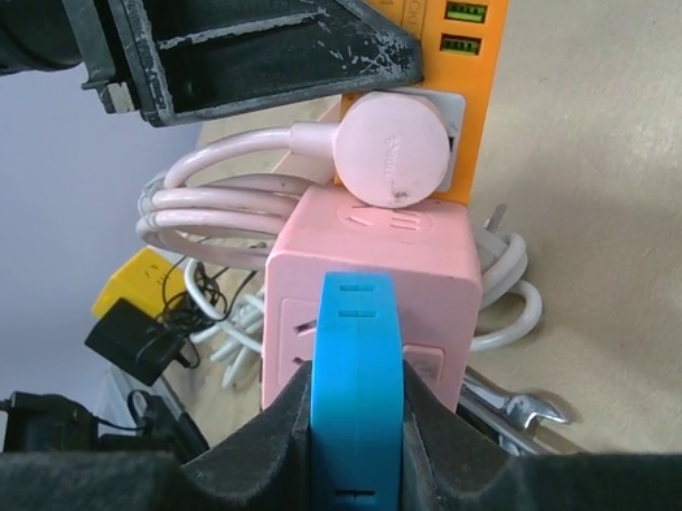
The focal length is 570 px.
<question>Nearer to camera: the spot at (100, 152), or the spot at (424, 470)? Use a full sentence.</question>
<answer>Weighing the spot at (100, 152) against the spot at (424, 470) for camera distance, the nearer is the spot at (424, 470).</answer>
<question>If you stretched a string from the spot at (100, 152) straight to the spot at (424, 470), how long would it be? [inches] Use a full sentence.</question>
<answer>distance from the spot at (100, 152) to the spot at (424, 470) is roughly 27.0 inches</answer>
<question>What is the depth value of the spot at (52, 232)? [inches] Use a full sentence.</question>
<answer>Relative to the camera, the spot at (52, 232) sits at a depth of 26.6 inches.</answer>
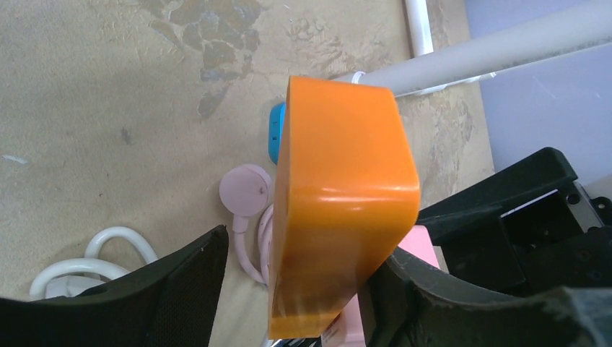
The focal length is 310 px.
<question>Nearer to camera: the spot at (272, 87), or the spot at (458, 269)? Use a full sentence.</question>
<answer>Weighing the spot at (272, 87) against the spot at (458, 269) for camera distance, the nearer is the spot at (458, 269).</answer>
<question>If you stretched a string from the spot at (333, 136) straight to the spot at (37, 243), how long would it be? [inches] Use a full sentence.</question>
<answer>distance from the spot at (333, 136) to the spot at (37, 243) is roughly 7.2 inches</answer>
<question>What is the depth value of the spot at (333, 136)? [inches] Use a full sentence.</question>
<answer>Relative to the camera, the spot at (333, 136) sits at a depth of 3.0 inches.</answer>
